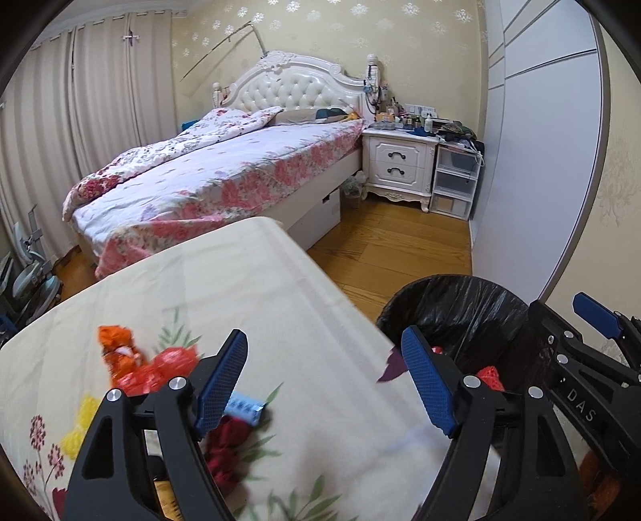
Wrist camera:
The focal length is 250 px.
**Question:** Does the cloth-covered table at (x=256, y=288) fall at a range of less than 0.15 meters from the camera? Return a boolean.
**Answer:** False

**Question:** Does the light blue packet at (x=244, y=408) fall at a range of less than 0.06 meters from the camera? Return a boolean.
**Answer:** False

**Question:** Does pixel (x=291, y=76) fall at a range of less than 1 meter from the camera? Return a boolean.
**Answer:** False

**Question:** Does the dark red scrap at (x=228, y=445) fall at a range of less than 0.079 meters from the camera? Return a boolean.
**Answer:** False

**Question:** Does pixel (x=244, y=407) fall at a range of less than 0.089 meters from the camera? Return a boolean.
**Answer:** False

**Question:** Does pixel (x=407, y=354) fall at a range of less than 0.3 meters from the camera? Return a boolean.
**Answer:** True

